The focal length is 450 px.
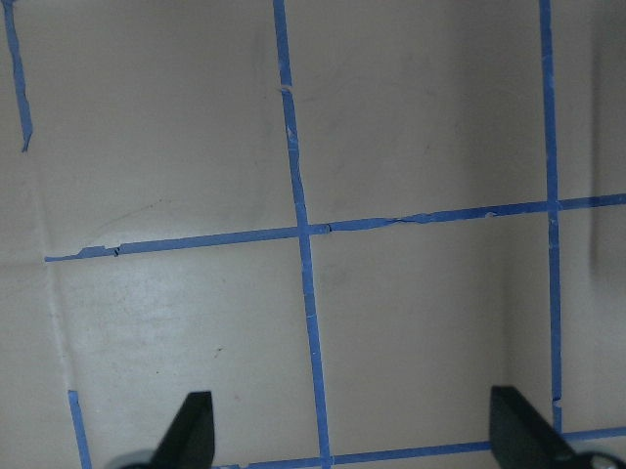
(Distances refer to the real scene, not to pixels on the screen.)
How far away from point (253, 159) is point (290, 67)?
3.52 inches

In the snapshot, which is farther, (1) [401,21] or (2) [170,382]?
(2) [170,382]

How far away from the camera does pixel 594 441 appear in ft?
1.53

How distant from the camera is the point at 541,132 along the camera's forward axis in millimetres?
421

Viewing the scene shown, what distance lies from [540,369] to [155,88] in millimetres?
460

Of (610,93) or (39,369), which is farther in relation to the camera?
(39,369)

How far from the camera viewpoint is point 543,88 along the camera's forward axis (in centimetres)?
41.6

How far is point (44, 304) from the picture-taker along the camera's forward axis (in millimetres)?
445

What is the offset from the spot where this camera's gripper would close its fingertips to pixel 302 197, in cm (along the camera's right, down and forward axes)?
(-2.3, -9.2, 27.0)

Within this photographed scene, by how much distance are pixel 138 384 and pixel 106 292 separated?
0.10m

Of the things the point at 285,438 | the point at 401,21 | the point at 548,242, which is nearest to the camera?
the point at 401,21

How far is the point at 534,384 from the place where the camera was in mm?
456

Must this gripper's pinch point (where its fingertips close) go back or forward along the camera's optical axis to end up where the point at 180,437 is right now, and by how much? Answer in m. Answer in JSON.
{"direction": "back", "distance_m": 0.043}

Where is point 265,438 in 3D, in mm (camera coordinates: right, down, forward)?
(-51, 208, 465)

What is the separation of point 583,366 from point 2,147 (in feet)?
1.97

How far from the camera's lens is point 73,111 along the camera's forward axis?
0.42 m

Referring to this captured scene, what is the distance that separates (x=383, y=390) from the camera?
18.01 inches

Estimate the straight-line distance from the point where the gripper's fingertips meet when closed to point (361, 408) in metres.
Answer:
0.33

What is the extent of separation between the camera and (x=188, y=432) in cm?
11.9

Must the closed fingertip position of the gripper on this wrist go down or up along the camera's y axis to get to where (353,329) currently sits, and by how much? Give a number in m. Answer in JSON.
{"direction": "down", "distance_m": 0.036}

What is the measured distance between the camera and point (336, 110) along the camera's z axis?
418mm

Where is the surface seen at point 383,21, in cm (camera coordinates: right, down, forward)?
(6.2, -19.2, 40.7)

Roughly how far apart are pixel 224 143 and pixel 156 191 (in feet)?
0.26

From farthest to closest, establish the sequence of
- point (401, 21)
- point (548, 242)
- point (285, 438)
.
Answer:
1. point (285, 438)
2. point (548, 242)
3. point (401, 21)

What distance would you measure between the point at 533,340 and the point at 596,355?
6.6 centimetres

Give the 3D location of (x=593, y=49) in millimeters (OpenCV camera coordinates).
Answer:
(253, -169, 411)

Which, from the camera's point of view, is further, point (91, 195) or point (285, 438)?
point (285, 438)
